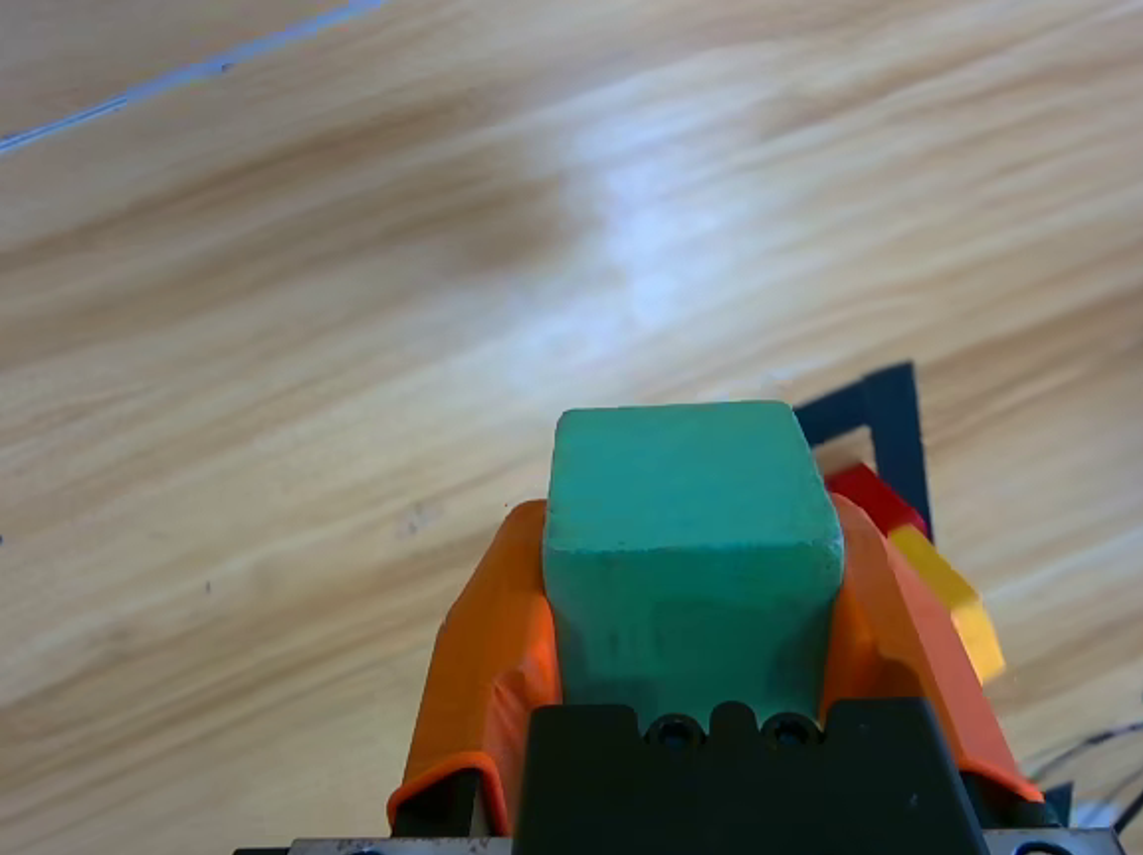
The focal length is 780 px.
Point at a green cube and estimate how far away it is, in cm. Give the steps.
Position in the image: (692, 545)
Opposite edges: (543, 569), (842, 559)
Span in the image = √((842 − 543)² + (569 − 559)²) = 299 px
Actual span ≈ 4.1 cm
Depth = focal length × actual span ÷ span in the image = 780 × 4.1 ÷ 299 = 10.7 cm
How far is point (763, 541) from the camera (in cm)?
10.6
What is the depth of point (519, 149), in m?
0.211
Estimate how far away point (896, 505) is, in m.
0.267
